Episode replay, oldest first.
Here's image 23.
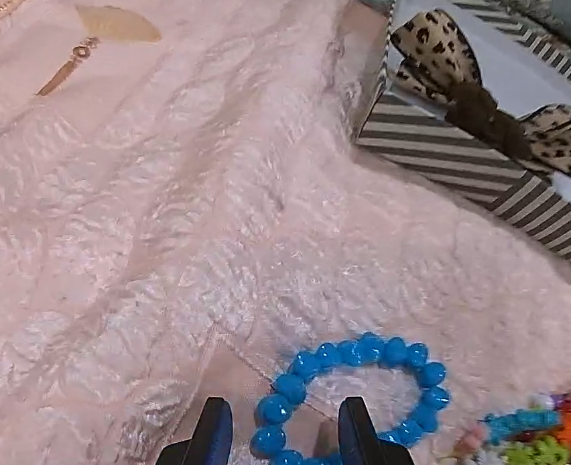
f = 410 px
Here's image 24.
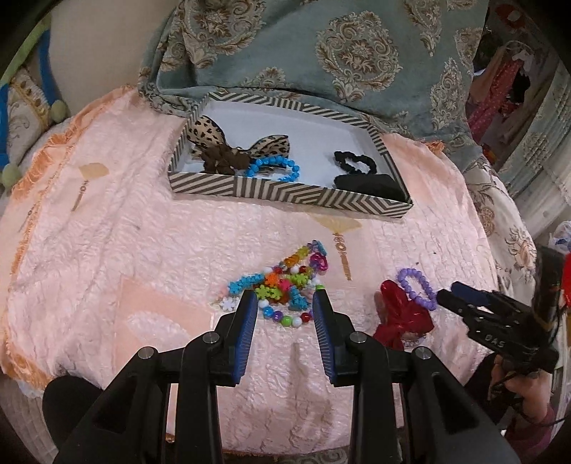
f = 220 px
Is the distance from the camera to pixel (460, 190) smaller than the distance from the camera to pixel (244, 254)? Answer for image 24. no
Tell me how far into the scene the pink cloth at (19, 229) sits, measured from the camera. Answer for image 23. 126mm
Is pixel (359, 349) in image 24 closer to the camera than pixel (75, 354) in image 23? yes
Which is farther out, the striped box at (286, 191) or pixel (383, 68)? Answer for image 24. pixel (383, 68)
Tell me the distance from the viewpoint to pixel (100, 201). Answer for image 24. 208mm
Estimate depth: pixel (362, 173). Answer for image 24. 309mm
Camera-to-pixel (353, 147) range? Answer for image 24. 370mm
